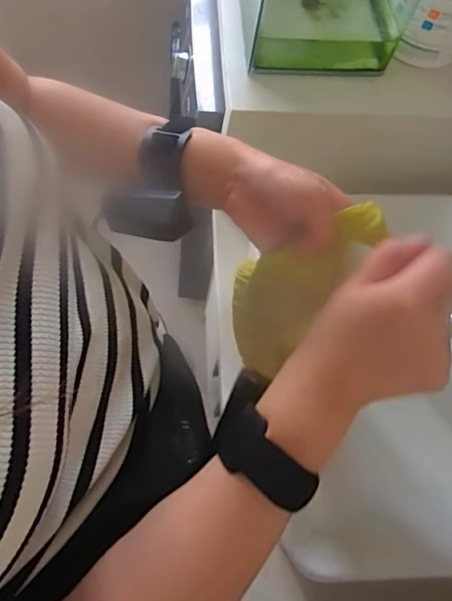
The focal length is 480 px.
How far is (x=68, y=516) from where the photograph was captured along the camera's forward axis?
13.43 inches

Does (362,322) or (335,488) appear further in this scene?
(335,488)

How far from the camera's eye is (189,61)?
72.3 cm

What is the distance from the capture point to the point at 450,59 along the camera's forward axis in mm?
594

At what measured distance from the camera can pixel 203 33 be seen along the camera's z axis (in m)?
1.052

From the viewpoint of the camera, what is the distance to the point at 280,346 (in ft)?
1.416

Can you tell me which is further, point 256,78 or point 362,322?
point 256,78

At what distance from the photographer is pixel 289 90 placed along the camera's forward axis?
57.4 centimetres

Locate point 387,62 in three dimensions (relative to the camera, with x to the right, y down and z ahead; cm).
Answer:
(20.7, -30.8, 56.8)

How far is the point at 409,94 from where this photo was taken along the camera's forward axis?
588 mm

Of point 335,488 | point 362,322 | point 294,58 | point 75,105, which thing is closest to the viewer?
point 362,322

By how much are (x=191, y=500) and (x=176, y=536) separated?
20 mm

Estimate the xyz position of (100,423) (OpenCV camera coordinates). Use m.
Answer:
(-0.086, 0.074, 0.355)

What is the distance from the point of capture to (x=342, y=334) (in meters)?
0.309

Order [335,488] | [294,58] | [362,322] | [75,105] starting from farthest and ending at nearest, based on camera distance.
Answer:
[335,488], [294,58], [75,105], [362,322]

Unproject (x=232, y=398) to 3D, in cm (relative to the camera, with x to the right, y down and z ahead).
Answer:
(0.3, 6.4, 39.4)

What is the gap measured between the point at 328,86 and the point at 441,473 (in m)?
0.480

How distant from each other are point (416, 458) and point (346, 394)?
0.398 meters

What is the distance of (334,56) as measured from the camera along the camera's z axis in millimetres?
550

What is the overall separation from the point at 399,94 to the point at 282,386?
454 mm

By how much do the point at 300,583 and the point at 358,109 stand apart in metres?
0.557

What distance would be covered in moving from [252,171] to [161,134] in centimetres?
8.1
